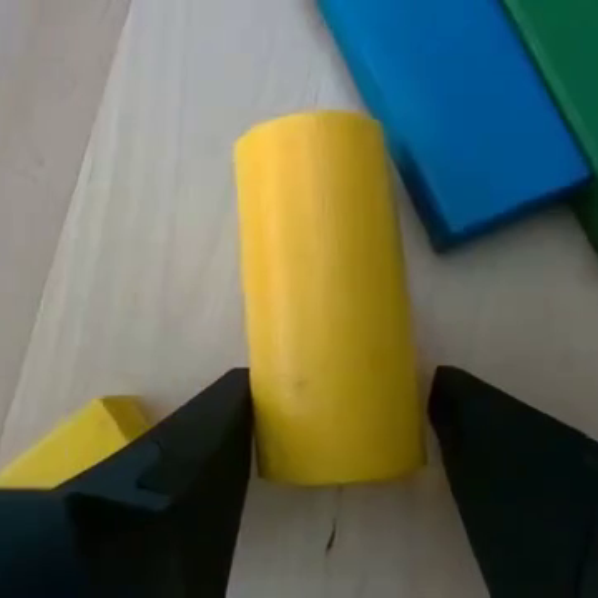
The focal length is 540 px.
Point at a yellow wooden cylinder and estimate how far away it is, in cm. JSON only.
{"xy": [328, 304], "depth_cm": 8.3}
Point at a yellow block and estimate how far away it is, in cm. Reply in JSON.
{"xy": [102, 429], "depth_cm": 8.9}
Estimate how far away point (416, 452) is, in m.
0.09
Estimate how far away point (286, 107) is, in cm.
11.1
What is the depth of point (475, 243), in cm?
10.4
